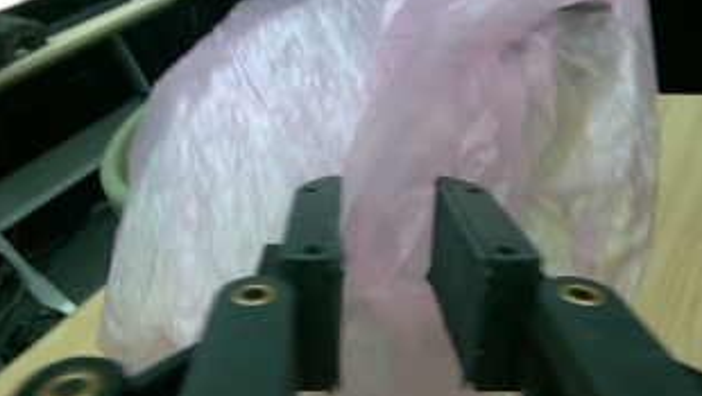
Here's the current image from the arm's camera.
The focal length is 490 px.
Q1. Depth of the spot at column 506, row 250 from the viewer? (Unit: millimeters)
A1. 81

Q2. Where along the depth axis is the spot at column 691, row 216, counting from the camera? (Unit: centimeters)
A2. 36.3

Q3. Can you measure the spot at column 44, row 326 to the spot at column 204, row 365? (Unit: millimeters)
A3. 1660

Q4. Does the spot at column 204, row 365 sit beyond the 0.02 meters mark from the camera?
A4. Yes

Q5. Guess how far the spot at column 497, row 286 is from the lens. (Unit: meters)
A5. 0.079

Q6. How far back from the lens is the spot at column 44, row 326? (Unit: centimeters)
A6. 141.8

